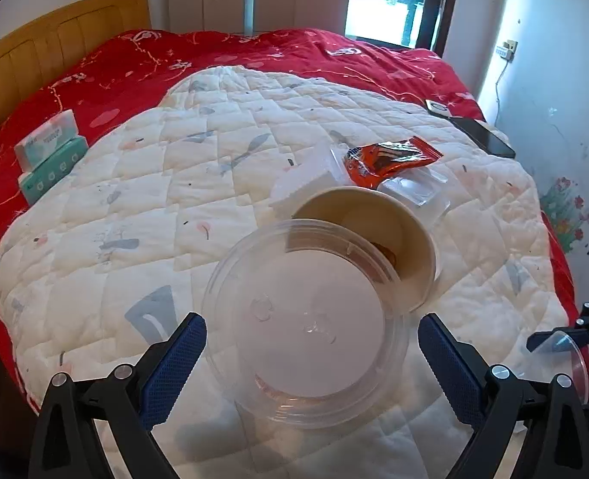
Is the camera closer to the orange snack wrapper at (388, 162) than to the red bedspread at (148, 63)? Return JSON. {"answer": true}
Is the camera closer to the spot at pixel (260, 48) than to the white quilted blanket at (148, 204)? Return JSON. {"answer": false}
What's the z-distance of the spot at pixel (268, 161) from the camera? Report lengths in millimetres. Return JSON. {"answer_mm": 308}
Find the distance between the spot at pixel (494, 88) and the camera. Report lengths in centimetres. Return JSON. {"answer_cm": 111.8}
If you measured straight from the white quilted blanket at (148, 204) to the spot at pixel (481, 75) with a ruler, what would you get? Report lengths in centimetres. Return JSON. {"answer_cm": 223.0}
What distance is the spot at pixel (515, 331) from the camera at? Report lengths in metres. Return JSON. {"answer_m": 0.155}
